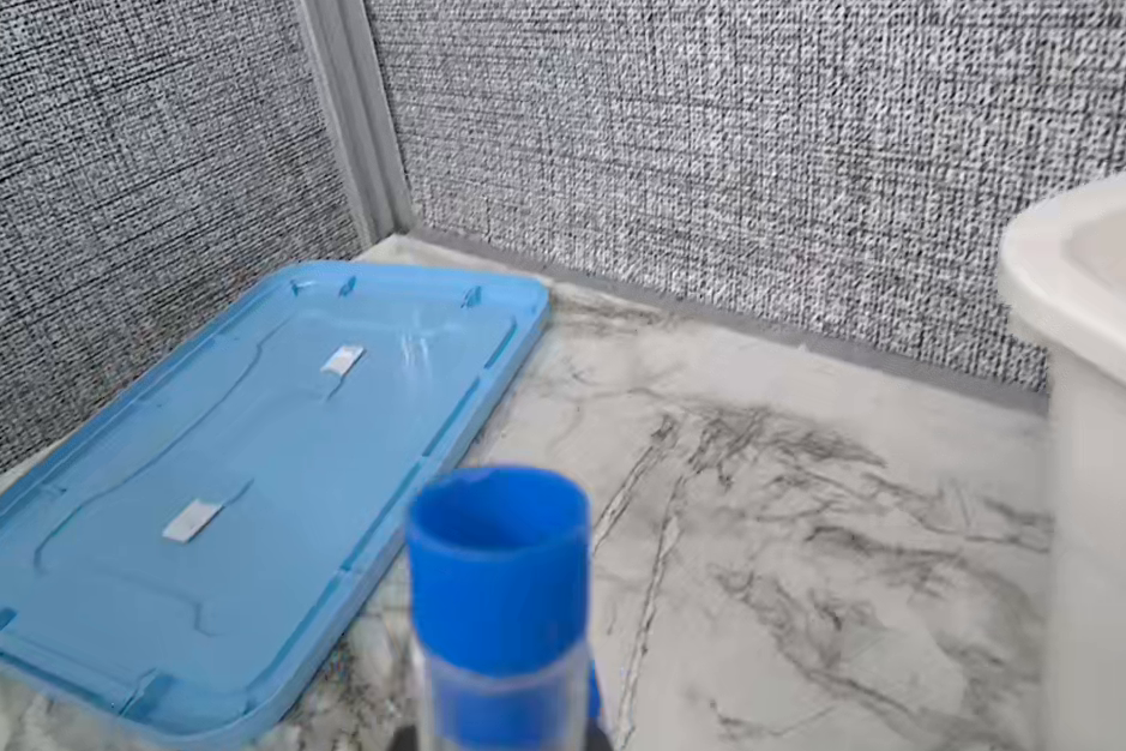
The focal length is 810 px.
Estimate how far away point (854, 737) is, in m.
0.276
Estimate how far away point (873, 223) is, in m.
0.452
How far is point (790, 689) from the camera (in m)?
0.294
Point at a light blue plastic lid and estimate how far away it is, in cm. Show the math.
Pixel: (166, 575)
Endpoints: (42, 687), (530, 280)
Size in pixels = √((530 − 42)² + (687 − 280)²) = 635 px
Actual size ≈ 33.8 cm
Distance = focal length × actual size ÷ size in pixels = 810 × 33.8 ÷ 635 = 43.1 cm
